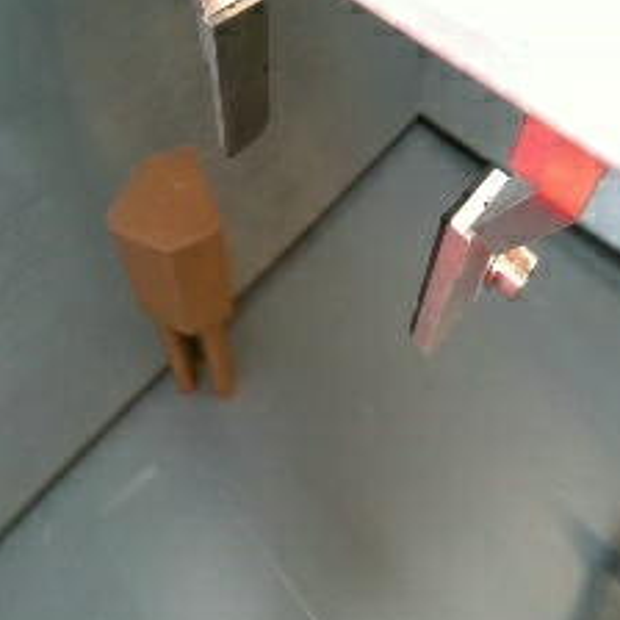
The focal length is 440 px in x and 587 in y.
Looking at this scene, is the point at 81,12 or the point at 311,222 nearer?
the point at 81,12

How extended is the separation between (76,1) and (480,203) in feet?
0.662

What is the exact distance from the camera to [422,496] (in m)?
0.215

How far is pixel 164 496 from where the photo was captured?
0.688 ft

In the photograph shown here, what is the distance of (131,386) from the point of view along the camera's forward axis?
0.730 ft

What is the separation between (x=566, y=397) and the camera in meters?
0.242

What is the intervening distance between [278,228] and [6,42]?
0.493ft

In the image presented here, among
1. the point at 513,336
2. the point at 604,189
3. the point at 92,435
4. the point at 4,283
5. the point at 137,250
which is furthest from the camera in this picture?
the point at 604,189

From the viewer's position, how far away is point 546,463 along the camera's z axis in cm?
22.5

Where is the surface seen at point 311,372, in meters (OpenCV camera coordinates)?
(0.001, 0.026, 0.243)

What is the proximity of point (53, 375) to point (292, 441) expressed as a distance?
118mm

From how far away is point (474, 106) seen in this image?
31.8 cm

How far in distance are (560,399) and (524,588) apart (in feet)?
0.270

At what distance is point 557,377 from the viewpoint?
0.247 meters

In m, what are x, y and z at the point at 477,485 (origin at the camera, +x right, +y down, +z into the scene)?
(0.084, 0.066, 0.218)

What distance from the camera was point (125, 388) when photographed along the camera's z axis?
221 millimetres

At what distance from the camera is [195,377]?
23.3 centimetres

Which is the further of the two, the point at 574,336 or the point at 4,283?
the point at 574,336

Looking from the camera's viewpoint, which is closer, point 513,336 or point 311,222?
point 513,336

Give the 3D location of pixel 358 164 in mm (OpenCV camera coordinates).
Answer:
(34, -77, 304)

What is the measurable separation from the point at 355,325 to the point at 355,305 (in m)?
0.011

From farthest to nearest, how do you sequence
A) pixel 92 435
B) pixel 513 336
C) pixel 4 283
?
pixel 513 336 → pixel 92 435 → pixel 4 283

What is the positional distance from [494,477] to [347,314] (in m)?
0.102
